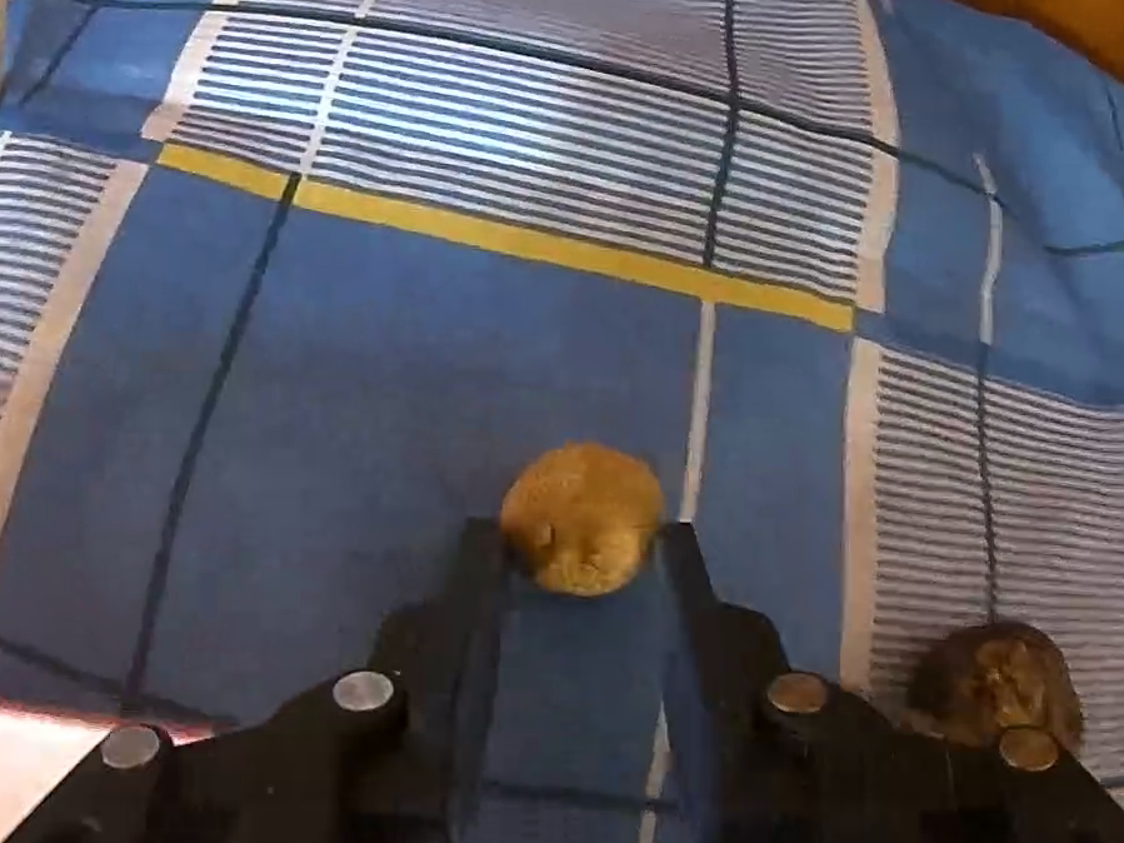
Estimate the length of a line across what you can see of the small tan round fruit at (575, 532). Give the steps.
True size ≈ 2.6 cm
Endpoints: (556, 594), (603, 445)
Size in the image = √((603 - 556)² + (594 - 445)²) = 156 px
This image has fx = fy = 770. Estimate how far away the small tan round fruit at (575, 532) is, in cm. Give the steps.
Depth = focal length · true size / size in the image = 770 · 2.6 / 156 = 12.8 cm
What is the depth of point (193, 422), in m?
0.132
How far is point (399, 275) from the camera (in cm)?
15.6
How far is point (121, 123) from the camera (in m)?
0.153
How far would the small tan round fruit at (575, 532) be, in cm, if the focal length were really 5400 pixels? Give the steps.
Depth = focal length · true size / size in the image = 5400 · 2.6 / 156 = 90.0 cm
